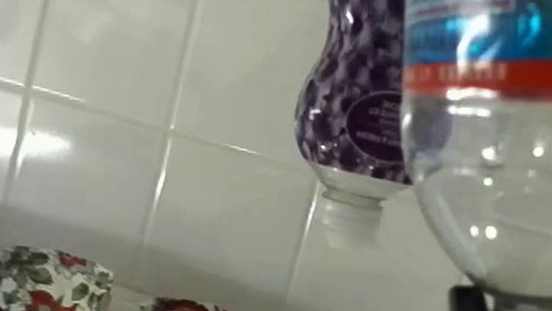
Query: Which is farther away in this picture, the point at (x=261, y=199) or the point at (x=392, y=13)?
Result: The point at (x=261, y=199).
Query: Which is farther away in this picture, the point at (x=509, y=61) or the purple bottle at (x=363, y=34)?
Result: The purple bottle at (x=363, y=34).
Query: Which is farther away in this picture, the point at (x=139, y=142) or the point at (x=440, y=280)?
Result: The point at (x=139, y=142).
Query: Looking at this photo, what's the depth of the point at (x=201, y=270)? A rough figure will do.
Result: 53 centimetres.
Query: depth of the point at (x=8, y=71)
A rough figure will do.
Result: 59 centimetres.
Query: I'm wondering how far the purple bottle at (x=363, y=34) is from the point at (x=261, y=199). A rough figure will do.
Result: 23 centimetres.
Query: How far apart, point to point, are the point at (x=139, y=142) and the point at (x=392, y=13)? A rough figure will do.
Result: 29 centimetres.
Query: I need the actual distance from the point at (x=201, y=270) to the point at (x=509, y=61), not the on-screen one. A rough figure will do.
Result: 42 centimetres.
